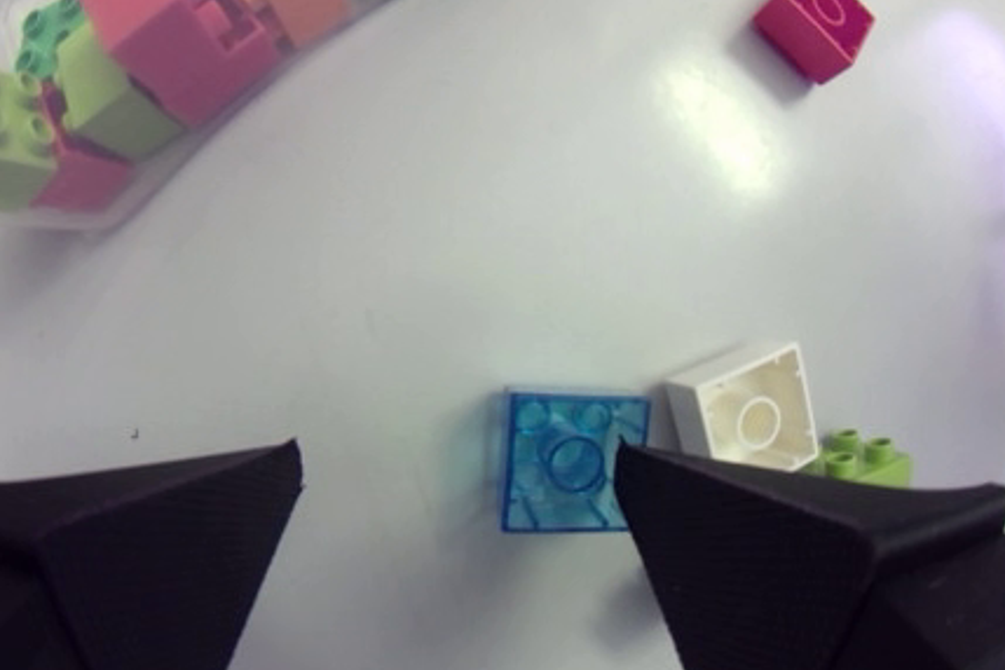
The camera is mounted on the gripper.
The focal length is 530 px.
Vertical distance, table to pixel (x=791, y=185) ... 0.0cm.
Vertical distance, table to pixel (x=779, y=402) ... 2.1cm.
